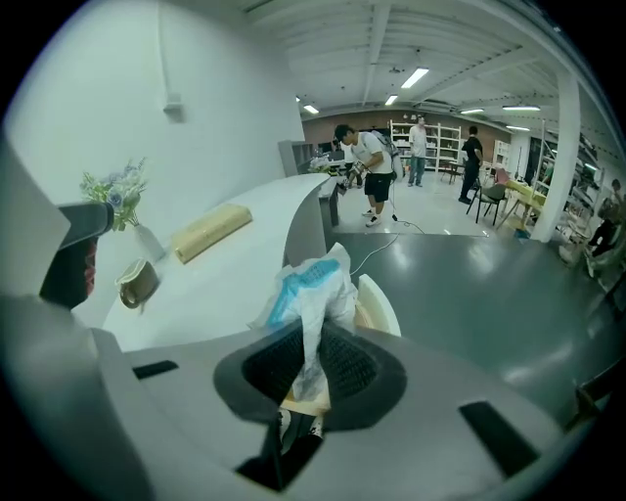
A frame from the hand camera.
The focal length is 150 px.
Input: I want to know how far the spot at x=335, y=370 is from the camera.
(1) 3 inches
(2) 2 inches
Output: 1
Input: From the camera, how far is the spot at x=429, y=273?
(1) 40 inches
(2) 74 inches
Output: 1
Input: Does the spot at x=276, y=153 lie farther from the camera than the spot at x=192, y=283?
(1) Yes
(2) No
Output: 1
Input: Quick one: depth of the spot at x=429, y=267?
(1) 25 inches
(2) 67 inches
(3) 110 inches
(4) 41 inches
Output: 4
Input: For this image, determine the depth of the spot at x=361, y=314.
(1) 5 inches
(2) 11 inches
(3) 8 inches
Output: 2
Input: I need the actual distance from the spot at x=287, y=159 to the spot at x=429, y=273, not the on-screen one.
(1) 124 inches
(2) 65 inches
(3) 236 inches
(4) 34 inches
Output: 2
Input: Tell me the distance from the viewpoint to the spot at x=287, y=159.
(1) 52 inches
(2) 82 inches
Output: 1
